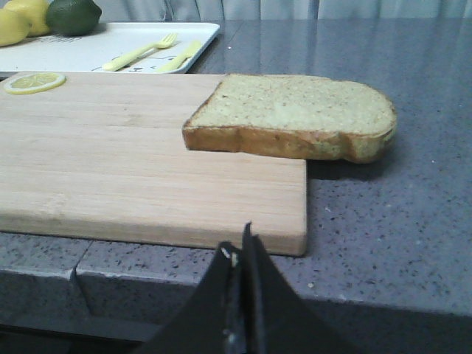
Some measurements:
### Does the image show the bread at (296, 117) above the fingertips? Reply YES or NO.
YES.

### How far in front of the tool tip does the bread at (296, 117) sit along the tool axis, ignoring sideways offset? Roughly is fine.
Ignoring sideways offset, the bread at (296, 117) is ahead of the fingertips along the tool axis by 15 cm.

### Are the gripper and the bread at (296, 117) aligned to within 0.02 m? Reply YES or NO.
NO.

